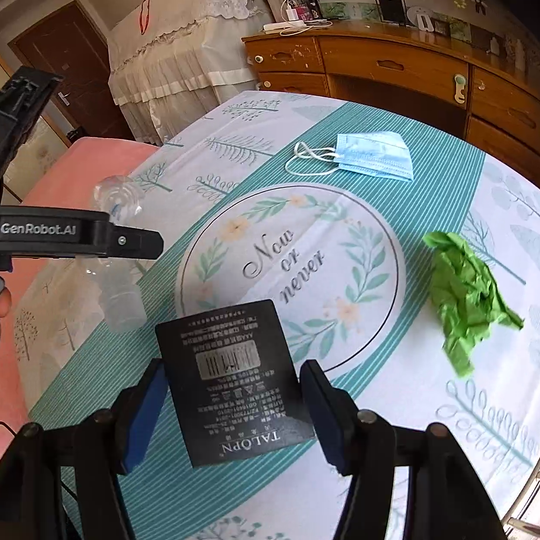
1. Hooking the blue face mask seen at (374,157) and towing it rightward across the picture would take it which way, toward the centre or away from the centre? Answer in JSON.
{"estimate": "away from the centre"}
2. Pulling the blue face mask seen at (374,157) toward the side edge of the photo it's closest to: right or left? Answer in JSON.
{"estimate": "right"}
